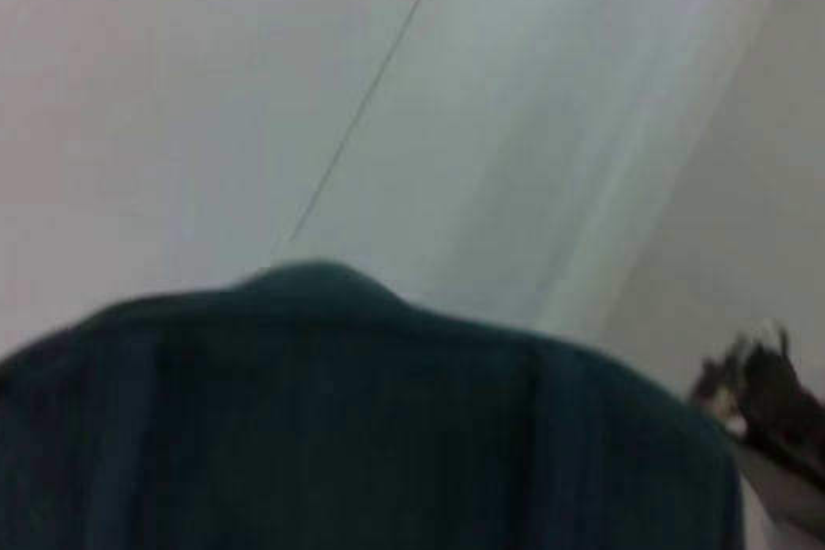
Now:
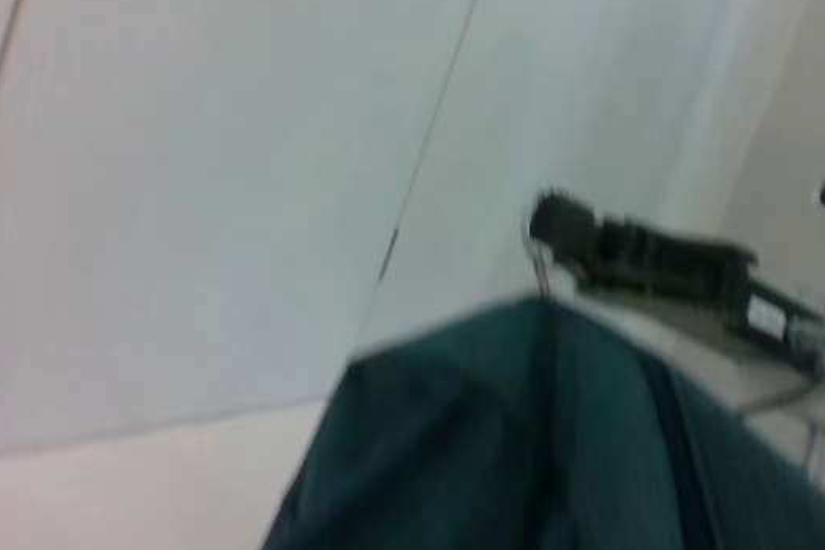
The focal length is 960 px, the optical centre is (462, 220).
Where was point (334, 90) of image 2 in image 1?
[219, 140]
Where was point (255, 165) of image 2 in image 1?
[122, 203]
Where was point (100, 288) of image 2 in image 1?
out of view
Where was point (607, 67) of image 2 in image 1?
[502, 163]
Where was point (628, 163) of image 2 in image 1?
[511, 261]
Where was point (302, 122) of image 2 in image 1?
[181, 167]
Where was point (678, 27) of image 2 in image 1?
[574, 137]
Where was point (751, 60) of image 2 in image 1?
[640, 181]
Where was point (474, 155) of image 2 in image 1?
[358, 229]
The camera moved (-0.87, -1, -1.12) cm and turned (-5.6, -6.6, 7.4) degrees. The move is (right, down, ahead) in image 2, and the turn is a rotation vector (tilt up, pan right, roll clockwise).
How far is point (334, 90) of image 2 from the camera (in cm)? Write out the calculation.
Same point in image 1: (219, 140)
Lens distortion: small
With the camera's turn undone = (219, 140) rotated by (5.6, 6.6, -7.4) degrees = (317, 72)
Parallax in y = 72 - 90 = -18 px
Pixels from centre = 72 - 220 = -148 px
Depth = (focal length * move down - pixels from centre * move ahead) / parallax = (960 * (-1) - (-148) * (-1.12)) / (-18) = (-960 - 165.76) / (-18) = -1125.76 / (-18) = 62.5 cm
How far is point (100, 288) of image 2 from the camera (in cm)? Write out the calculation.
Same point in image 1: out of view, so can't triangulate
Estimated depth ~ 52.8 cm
